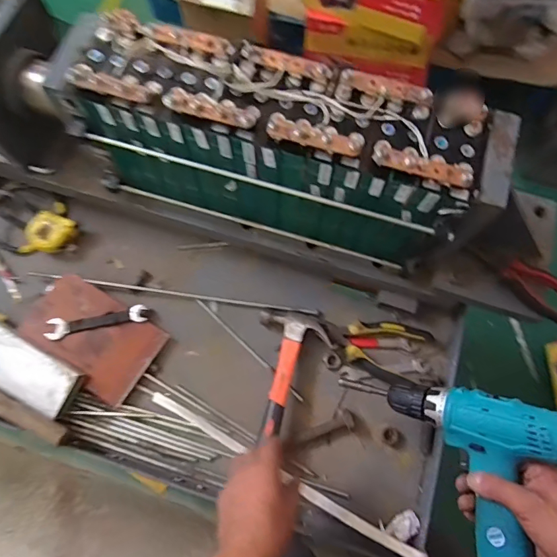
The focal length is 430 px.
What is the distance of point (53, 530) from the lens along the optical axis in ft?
3.712

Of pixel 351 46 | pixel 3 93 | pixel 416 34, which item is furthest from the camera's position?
pixel 351 46

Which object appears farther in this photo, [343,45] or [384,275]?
[343,45]

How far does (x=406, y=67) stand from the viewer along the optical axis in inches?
48.98

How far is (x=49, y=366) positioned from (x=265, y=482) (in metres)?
0.392

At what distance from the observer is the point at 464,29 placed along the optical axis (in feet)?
4.833

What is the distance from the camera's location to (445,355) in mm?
710

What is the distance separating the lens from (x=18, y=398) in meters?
0.635

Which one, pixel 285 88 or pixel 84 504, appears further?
pixel 84 504

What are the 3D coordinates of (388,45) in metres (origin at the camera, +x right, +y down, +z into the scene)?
(0.310, -0.654, 1.195)

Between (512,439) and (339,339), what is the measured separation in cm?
30.3

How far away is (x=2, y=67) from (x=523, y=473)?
32.27 inches

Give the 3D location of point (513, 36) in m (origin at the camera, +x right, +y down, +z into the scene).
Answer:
(0.783, -0.808, 1.428)

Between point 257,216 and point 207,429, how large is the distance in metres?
0.334

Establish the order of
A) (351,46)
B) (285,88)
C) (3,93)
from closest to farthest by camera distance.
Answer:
(285,88) < (3,93) < (351,46)

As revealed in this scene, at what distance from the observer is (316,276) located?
2.401 ft

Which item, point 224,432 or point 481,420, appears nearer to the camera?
point 481,420

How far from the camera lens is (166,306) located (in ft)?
2.368

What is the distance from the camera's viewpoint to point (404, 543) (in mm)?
619

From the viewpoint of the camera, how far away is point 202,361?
28.00 inches

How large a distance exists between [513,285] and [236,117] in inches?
18.46

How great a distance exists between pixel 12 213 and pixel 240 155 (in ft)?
1.632

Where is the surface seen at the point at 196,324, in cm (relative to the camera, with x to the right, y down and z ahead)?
(-13.9, 7.8, 72.2)
